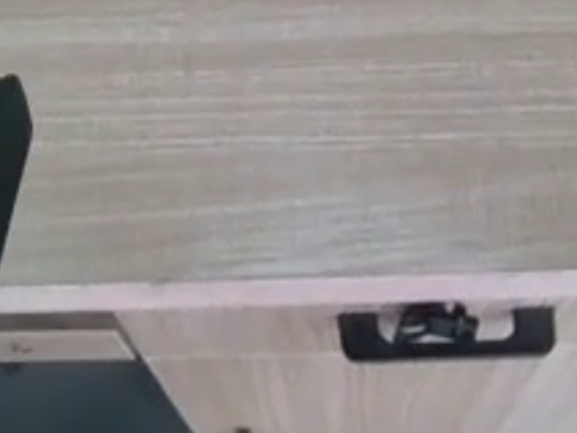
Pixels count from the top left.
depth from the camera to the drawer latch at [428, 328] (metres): 0.411
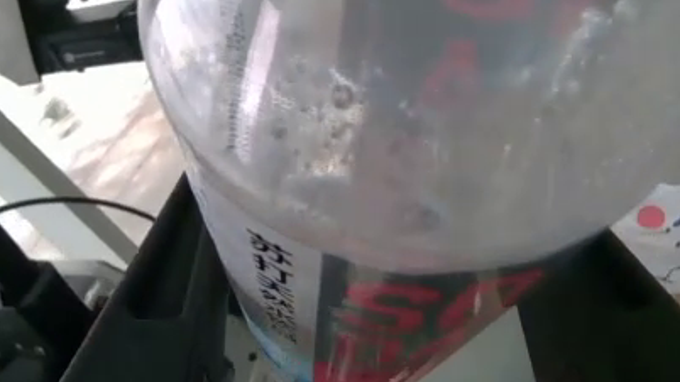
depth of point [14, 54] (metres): 0.586
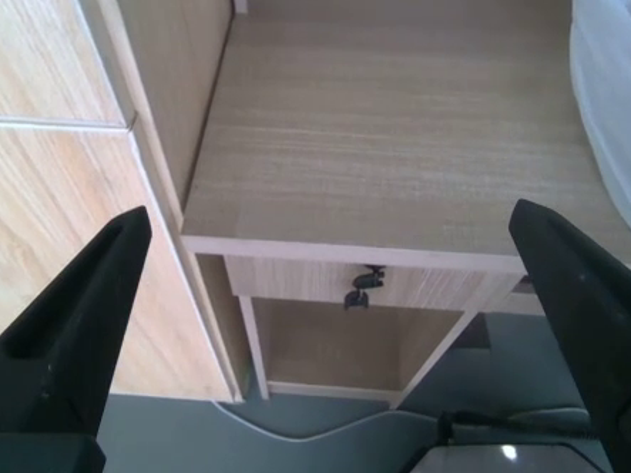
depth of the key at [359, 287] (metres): 0.449
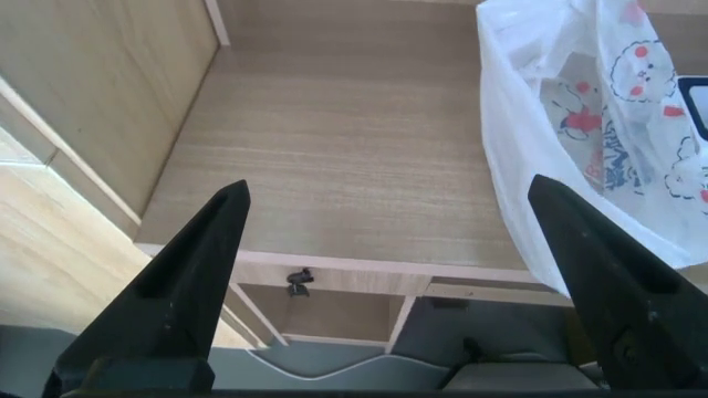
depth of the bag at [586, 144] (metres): 0.455
